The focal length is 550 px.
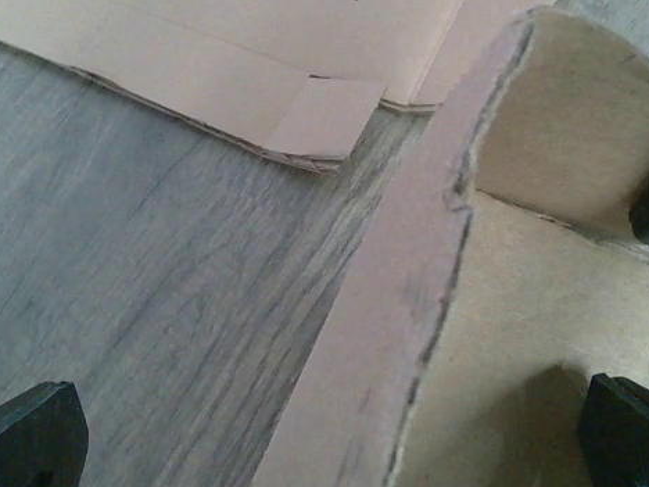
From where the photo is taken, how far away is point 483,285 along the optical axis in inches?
3.75

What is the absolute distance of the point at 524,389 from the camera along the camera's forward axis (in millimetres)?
95

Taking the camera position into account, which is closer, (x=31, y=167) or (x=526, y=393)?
(x=526, y=393)

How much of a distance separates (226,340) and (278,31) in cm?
19.7

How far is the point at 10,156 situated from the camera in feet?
1.180

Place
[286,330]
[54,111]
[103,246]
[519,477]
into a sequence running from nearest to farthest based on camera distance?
[519,477], [286,330], [103,246], [54,111]

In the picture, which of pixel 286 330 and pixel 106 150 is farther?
pixel 106 150

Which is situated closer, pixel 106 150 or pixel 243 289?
pixel 243 289

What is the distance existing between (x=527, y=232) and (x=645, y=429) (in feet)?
0.119

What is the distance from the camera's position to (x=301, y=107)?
32.0cm

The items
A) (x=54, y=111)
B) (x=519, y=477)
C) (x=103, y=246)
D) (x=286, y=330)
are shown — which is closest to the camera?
(x=519, y=477)

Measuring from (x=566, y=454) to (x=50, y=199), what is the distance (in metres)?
0.337

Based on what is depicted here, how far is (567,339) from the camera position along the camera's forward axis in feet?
0.318

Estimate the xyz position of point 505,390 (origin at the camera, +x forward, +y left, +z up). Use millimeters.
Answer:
(94, -31, -25)

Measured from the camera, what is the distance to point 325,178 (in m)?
0.318

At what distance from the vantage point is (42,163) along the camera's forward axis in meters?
0.354

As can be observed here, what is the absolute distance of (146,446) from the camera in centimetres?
29.3

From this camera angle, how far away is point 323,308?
29.8cm

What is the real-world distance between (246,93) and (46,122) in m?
0.143

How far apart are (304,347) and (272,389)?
0.089 feet

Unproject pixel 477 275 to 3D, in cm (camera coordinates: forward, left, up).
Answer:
(9.5, -2.7, -0.6)

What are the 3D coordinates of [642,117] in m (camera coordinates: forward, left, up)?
(0.071, -0.042, 0.017)
